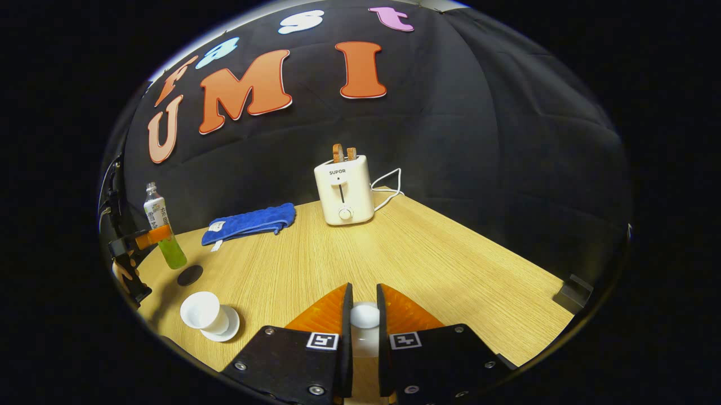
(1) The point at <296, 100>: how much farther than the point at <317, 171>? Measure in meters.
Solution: Approx. 0.071 m.
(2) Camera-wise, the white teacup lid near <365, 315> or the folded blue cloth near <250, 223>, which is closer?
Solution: The white teacup lid.
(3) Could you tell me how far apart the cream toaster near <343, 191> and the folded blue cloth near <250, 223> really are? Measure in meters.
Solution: Approx. 0.320 m.
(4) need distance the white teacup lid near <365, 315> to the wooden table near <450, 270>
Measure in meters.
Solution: Approx. 0.177 m.
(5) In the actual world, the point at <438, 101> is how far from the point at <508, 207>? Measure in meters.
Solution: Approx. 0.561 m.
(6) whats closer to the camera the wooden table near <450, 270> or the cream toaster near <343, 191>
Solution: The wooden table.
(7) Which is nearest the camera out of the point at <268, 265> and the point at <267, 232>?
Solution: The point at <268, 265>.
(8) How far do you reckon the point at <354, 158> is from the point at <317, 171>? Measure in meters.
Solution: Approx. 0.109 m.
